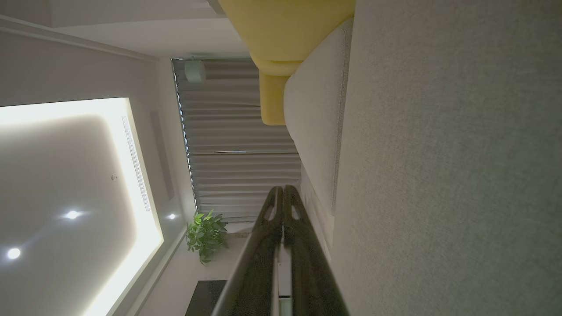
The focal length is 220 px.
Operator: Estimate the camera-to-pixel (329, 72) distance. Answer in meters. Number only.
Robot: 0.57
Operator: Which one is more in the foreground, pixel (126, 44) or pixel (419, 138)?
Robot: pixel (419, 138)
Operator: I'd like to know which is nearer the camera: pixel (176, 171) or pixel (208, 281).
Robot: pixel (208, 281)
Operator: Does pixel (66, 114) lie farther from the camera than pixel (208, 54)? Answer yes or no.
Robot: no
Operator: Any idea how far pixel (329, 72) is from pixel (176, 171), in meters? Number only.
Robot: 3.92
